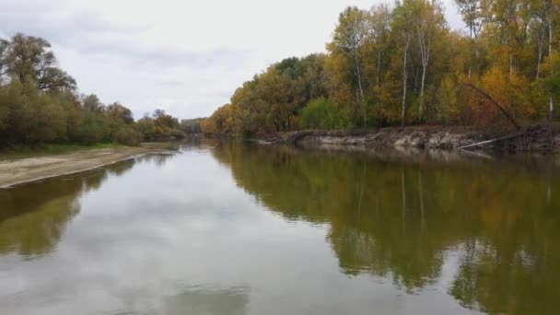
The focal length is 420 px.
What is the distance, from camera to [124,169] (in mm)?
32281

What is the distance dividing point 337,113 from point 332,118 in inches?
91.1

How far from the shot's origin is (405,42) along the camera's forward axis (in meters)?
55.4

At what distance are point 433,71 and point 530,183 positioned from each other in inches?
1504

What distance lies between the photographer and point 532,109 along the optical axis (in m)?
43.5

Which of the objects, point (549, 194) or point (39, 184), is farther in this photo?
point (39, 184)

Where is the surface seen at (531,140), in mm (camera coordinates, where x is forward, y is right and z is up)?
(43188, 26153, 1769)

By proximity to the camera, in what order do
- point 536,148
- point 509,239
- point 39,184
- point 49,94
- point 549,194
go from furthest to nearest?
point 49,94 > point 536,148 > point 39,184 > point 549,194 > point 509,239

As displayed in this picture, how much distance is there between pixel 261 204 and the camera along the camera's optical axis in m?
16.9

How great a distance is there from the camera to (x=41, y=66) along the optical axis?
58.4 metres

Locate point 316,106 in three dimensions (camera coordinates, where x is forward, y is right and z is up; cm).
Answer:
(7756, 678, 953)

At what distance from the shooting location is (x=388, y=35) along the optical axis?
184 feet

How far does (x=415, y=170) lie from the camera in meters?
27.9

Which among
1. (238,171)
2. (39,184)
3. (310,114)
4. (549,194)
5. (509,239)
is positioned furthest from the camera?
(310,114)

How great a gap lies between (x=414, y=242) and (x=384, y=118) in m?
53.2

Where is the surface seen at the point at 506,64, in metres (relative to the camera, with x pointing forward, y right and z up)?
(46.69, 25.38, 10.49)

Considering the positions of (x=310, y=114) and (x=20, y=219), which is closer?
(x=20, y=219)

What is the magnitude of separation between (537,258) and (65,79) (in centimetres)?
6629

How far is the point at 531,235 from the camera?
453 inches

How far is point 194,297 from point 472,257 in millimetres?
6363

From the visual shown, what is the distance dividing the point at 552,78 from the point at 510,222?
31179 mm

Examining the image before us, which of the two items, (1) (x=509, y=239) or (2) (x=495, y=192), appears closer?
(1) (x=509, y=239)

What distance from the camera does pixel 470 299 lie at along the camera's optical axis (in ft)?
24.3
